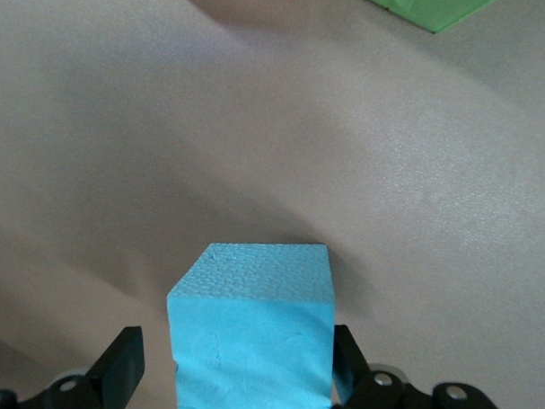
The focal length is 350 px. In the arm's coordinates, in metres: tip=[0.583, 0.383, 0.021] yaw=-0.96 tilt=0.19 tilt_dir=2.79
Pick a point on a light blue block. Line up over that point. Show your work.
Light blue block: at (253, 337)
Going straight down, the gripper lands at: (237, 333)
Gap right in the picture ≈ 0.016 m
Gap up in the picture ≈ 0.030 m
Picture right, in the arm's axes = (cos(yaw), sin(yaw)) = (cos(-0.96), sin(-0.96)) = (0.574, -0.819)
Picture up, in the arm's axes = (-sin(yaw), cos(yaw)) = (0.819, 0.574)
Move = gap right × picture right + gap up × picture up = 0.016 × (0.574, -0.819) + 0.030 × (0.819, 0.574) = (0.034, 0.004) m
Goal = tip + move = (0.583, 0.383) + (0.034, 0.004) = (0.617, 0.387) m
Length of the move = √(0.034² + 0.004²) = 0.034 m
Lined up before moving (within 0.02 m)? 0.034 ≥ 0.02, so no
